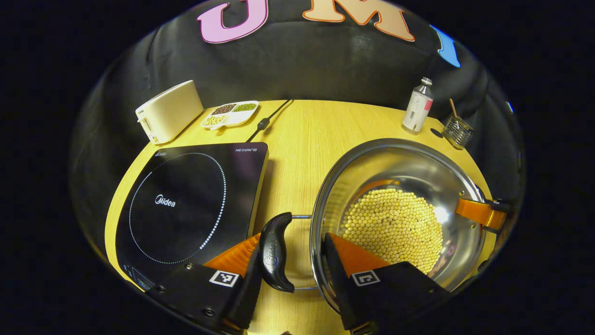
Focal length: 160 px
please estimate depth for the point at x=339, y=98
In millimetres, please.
It's about 443mm away.
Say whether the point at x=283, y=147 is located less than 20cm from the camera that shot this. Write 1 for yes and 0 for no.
0
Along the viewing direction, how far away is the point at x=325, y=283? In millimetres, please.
Its depth is about 80mm.
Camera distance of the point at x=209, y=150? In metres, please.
Roughly 0.209m from the viewpoint.
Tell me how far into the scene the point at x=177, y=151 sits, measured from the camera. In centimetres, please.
It's roughly 21.3cm from the lens.
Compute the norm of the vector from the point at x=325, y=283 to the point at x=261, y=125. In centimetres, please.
Close to 30.0cm.
